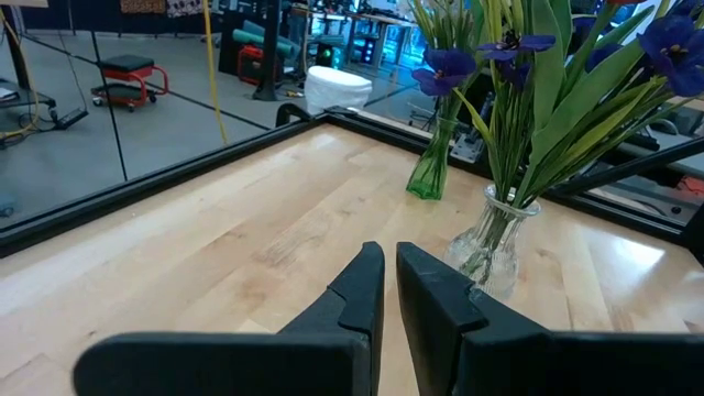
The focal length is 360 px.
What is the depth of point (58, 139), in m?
2.211
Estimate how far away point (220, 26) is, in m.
4.386
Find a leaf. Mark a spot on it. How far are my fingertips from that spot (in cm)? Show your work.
Where the fingertips would meet: at (388, 263), depth ~ 11.0 cm
Leaf: at (548, 75), depth ~ 21.1 cm
Forward = object depth - fingertip depth = 21.1 - 11.0 = 10.1 cm
Right of the fingertips ~ 10.5 cm
Down from the fingertips ~ -9.4 cm
Straight-line distance = sqrt(forward**2 + right**2 + down**2) = sqrt(10.1**2 + 10.5**2 + (-9.4)**2) = 17.3 cm
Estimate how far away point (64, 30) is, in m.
3.951
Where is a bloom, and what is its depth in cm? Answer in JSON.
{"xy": [453, 65], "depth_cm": 19.2}
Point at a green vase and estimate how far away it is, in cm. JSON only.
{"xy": [424, 176], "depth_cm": 53.6}
